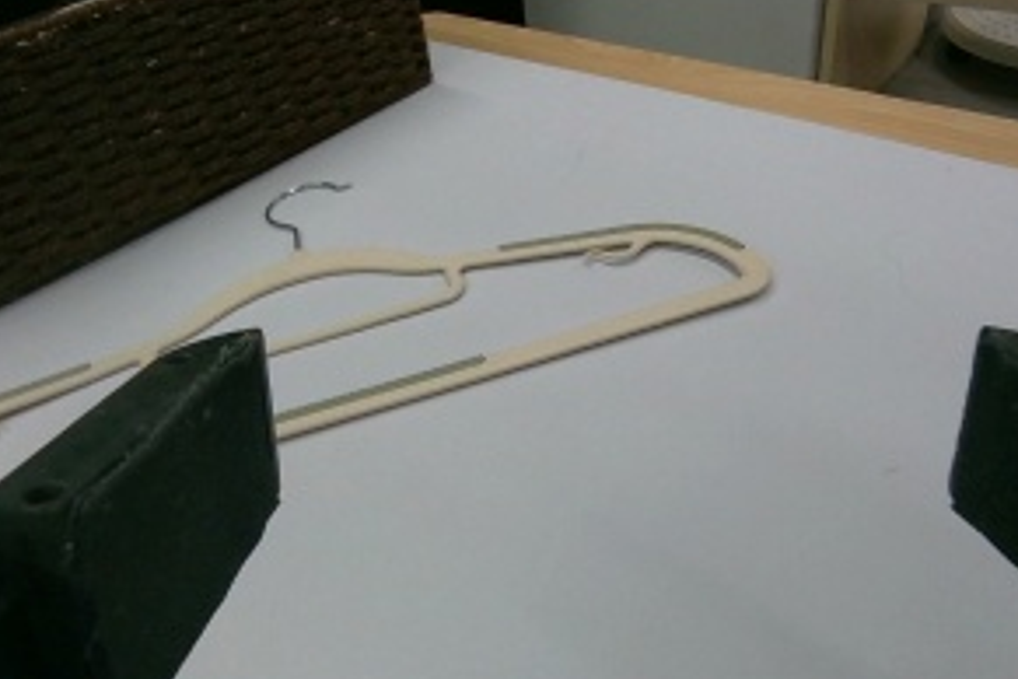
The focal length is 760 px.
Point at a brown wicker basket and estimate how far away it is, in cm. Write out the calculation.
Pixel: (12, 152)
Endpoints: (58, 10), (165, 219)
Span in the image = sqrt((165 - 58)^2 + (219 - 10)^2) = 235 px
Physical span: about 11.9 cm
Distance from the camera = focal length * physical span / span in the image = 760 * 11.9 / 235 = 38.5 cm
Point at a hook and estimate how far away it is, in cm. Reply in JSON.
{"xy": [337, 187], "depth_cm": 46.2}
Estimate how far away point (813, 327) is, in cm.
31.8
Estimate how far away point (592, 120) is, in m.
0.490
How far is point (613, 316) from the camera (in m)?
0.337
